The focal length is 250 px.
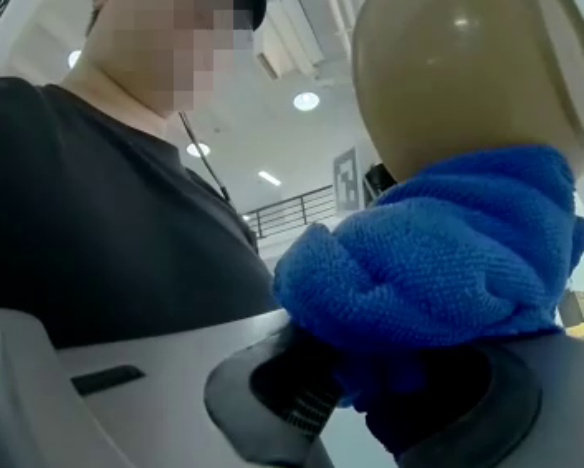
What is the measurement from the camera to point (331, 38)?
356.2 centimetres

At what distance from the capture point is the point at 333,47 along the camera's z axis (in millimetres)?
3729

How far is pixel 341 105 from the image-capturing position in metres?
5.284

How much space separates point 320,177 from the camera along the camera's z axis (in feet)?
20.255

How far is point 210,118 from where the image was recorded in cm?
520.2

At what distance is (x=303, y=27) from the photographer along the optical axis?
320.3 cm

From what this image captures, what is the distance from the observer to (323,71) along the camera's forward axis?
4.248m

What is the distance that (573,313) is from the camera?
872mm

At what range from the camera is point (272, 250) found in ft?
19.416
